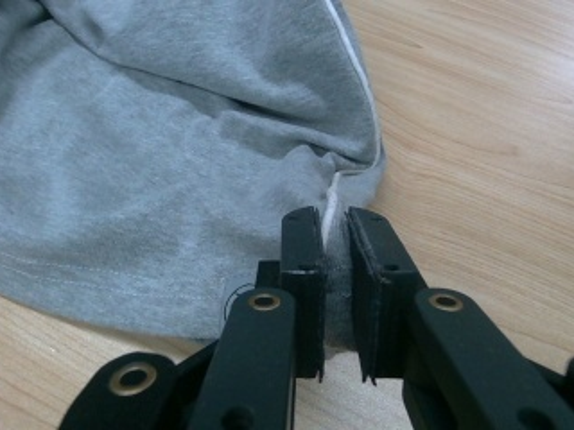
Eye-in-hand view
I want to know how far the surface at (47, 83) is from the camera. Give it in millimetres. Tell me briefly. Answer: The distance between the lens and the surface at (47, 83) is 205 millimetres.
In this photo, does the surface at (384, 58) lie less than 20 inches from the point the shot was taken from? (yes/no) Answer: yes
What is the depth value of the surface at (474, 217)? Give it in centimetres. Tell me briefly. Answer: Looking through the camera, the surface at (474, 217) is about 18.4 centimetres away.
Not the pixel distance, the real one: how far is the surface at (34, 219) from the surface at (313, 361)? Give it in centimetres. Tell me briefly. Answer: distance from the surface at (34, 219) to the surface at (313, 361) is roughly 13.7 centimetres
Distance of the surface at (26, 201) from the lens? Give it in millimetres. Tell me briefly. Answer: From the lens, the surface at (26, 201) is about 166 millimetres away.
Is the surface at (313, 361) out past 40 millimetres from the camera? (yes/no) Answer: yes
